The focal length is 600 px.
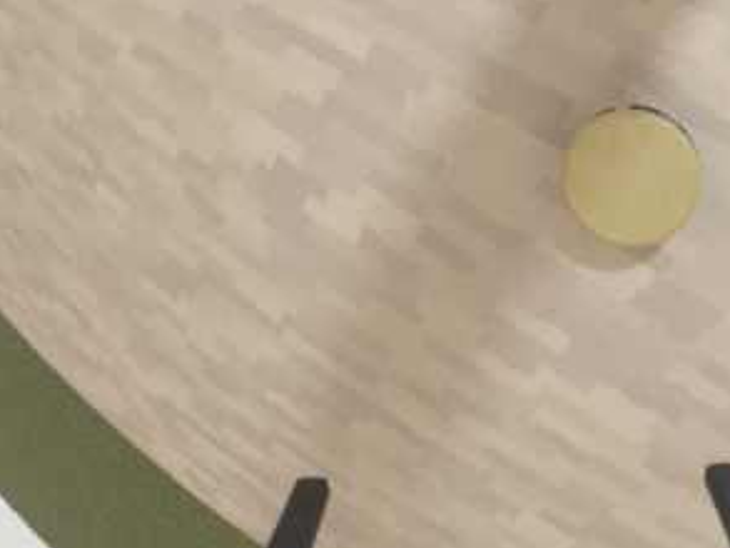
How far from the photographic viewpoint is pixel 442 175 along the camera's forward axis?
40.6cm

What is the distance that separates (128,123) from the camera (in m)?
0.54

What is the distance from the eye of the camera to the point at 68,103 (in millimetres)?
573

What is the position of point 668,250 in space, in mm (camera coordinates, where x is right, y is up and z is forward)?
(195, 16, 349)

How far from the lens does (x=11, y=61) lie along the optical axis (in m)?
0.61

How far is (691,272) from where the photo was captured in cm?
34.7

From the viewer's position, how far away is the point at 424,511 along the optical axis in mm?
545

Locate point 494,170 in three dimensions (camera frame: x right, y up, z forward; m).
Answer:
(0.085, 0.069, 0.387)

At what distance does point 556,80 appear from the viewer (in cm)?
34.5

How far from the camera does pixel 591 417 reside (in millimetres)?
422

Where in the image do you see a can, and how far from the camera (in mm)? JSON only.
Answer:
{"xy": [631, 175], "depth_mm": 312}
